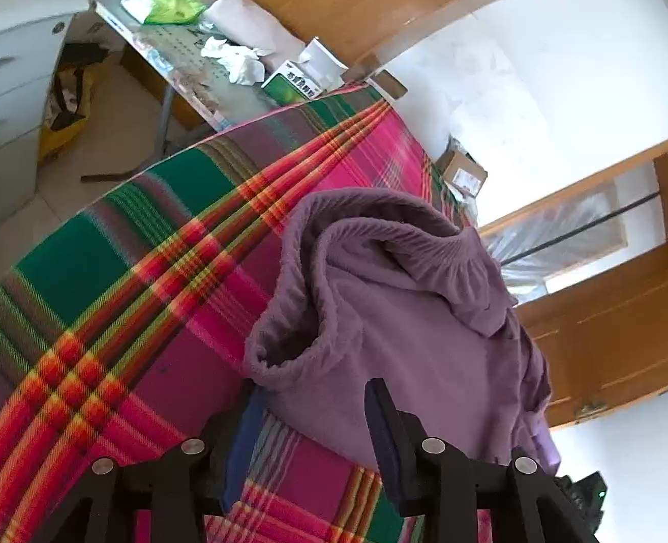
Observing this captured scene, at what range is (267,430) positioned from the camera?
116 millimetres

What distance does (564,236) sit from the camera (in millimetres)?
1644

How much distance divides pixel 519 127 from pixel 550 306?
4.107 feet

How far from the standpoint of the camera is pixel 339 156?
27.7 centimetres

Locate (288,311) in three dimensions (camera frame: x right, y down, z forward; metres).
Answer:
(-0.019, 0.017, 0.129)

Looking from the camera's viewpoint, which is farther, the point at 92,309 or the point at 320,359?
the point at 320,359

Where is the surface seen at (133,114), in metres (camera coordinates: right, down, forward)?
(-0.738, -0.624, 0.903)

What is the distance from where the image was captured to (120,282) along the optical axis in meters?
0.10

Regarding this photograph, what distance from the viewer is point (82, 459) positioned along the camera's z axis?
60 mm

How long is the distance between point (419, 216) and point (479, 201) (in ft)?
4.80

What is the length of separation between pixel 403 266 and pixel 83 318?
192 millimetres

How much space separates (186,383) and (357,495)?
0.355ft

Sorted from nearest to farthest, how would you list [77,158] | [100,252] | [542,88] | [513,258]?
[100,252] → [77,158] → [542,88] → [513,258]

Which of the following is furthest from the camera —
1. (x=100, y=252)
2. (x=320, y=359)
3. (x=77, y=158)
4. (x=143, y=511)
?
(x=77, y=158)

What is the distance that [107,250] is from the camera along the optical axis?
0.10 m

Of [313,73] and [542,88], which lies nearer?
[313,73]

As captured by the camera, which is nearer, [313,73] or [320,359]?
[320,359]

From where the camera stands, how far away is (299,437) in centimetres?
12.6

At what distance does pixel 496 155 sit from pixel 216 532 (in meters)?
1.63

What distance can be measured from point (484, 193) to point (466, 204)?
229mm

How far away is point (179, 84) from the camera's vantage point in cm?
34.3

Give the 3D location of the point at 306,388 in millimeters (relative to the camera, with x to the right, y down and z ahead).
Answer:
(-12, 53, 134)

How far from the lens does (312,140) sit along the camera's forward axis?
0.825ft
